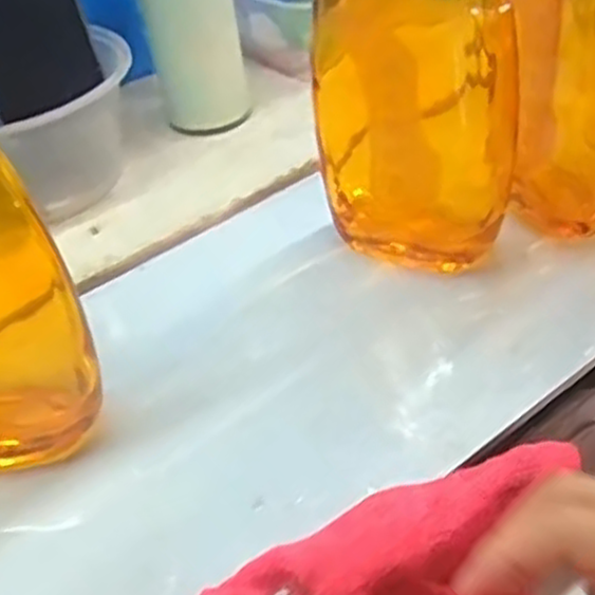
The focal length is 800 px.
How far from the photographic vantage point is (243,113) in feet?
2.039

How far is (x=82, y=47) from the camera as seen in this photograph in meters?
0.540

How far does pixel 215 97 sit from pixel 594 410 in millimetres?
351

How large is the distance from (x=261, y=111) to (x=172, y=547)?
330 millimetres

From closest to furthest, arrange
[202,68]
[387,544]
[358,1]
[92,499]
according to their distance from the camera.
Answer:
[387,544] < [358,1] < [92,499] < [202,68]

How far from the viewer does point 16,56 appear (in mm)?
525

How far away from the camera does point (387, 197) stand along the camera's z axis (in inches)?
17.82

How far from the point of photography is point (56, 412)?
398 millimetres

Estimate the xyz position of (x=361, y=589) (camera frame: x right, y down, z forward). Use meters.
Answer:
(0.024, 0.109, 0.288)

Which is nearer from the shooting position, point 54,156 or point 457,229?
point 457,229

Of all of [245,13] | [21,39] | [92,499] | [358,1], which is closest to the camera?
[358,1]

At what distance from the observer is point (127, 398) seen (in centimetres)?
45.4

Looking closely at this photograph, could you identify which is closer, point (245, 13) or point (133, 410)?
point (133, 410)

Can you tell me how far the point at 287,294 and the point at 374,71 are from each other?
136 millimetres

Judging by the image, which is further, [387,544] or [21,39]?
[21,39]

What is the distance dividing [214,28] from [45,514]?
0.352m

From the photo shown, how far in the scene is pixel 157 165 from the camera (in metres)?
0.579

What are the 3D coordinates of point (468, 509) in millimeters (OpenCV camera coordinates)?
(68, 84, 307)

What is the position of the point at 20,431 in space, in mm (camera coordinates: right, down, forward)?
(-135, 66, 393)

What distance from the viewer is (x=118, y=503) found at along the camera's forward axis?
17.42 inches

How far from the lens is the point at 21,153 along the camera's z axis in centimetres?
52.1

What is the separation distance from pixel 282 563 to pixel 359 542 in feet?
0.102

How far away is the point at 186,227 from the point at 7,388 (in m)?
0.170
